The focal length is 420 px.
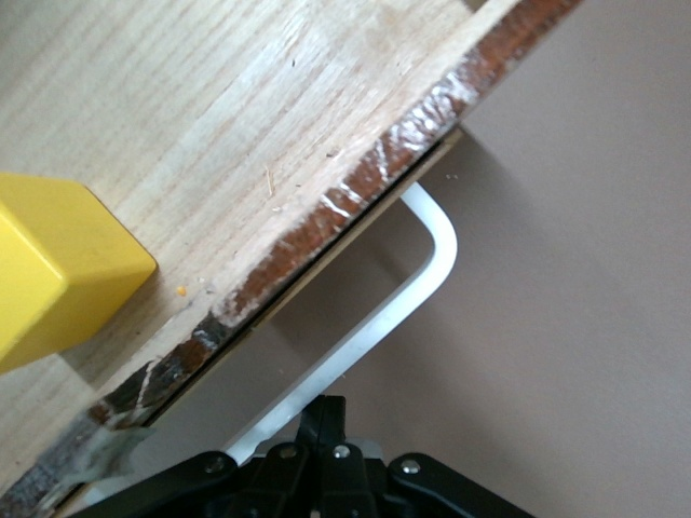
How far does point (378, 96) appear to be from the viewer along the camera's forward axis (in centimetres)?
15.3

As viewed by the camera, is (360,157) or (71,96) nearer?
(360,157)

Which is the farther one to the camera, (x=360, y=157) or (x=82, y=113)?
(x=82, y=113)

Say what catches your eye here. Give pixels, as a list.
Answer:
- white loop handle (444, 248)

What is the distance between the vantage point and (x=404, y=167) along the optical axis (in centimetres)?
10.1

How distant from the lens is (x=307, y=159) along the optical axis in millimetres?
160

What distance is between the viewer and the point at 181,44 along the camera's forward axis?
0.16 m

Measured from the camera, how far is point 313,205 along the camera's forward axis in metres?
0.10

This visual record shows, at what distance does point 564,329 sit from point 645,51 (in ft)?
0.58

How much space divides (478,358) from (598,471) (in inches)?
4.15

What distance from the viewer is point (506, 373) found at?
272mm

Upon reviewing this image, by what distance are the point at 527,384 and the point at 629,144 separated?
0.535 ft

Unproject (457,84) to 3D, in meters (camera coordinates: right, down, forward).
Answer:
(0.025, -0.041, 0.095)

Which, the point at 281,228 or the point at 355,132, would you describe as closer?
the point at 281,228

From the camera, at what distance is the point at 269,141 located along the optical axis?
0.533 ft

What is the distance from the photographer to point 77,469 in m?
0.12

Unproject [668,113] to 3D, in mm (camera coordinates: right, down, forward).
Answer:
(193, -90, 250)

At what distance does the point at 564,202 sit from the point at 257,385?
23.8cm
